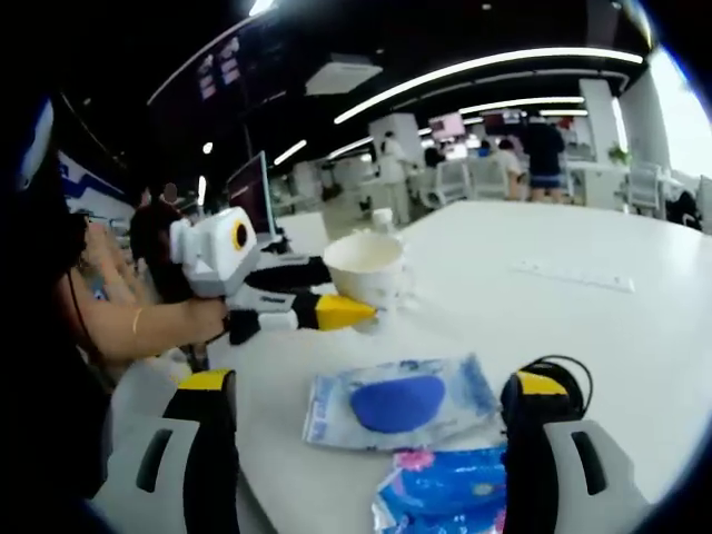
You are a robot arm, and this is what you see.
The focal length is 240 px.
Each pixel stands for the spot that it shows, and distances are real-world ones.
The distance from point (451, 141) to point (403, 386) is 3638 mm.
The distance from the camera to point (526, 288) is 357 mm.
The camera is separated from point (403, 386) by 256 mm.
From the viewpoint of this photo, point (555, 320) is 265 mm away.
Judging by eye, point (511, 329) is 290 mm from the camera.
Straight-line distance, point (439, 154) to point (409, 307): 3028 mm.
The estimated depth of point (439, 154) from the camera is 2799 mm.
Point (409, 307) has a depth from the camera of 420 mm.
